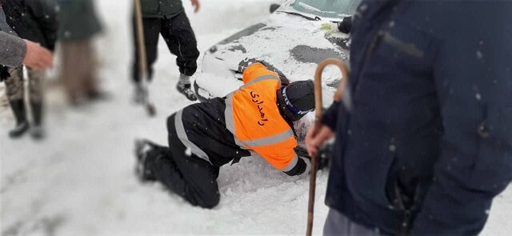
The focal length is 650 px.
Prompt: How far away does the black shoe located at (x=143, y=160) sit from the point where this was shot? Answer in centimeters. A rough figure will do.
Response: 412 cm

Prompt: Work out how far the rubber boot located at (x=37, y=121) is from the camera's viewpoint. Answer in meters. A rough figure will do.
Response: 3.93 m

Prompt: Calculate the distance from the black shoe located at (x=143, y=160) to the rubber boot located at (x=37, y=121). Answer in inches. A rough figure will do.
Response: 27 in

